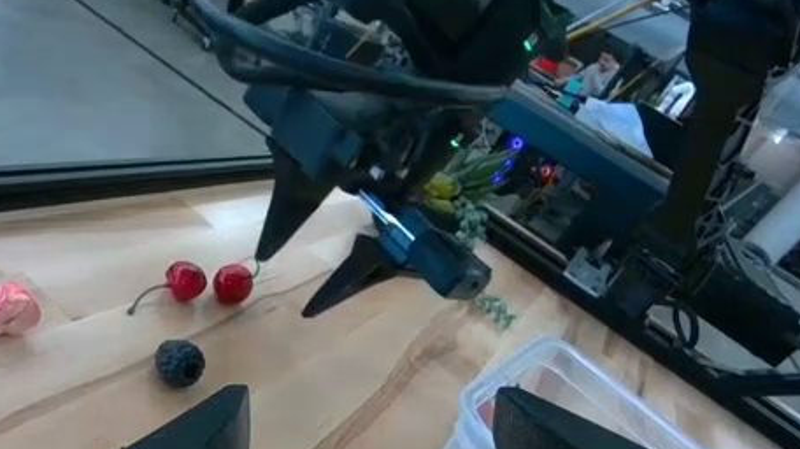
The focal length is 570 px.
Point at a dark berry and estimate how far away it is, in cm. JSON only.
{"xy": [178, 362], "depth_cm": 28.0}
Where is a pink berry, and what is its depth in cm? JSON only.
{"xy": [2, 309], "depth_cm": 25.4}
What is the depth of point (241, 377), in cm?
32.0
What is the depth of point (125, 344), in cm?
29.8
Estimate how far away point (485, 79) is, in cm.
28.0
